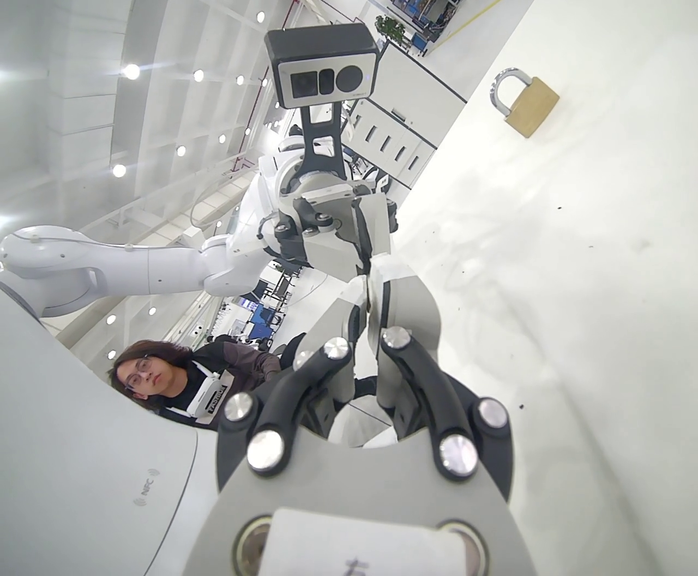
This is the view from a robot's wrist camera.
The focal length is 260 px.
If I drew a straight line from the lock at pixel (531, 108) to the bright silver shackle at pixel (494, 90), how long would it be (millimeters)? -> about 40 mm
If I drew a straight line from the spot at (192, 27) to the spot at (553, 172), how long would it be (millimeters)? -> about 5107 mm
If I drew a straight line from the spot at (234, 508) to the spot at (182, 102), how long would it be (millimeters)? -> about 5482 mm
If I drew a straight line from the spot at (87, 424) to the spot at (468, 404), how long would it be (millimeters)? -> about 426 mm
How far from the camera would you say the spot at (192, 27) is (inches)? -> about 129.2 in
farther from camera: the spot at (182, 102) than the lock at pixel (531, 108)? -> yep
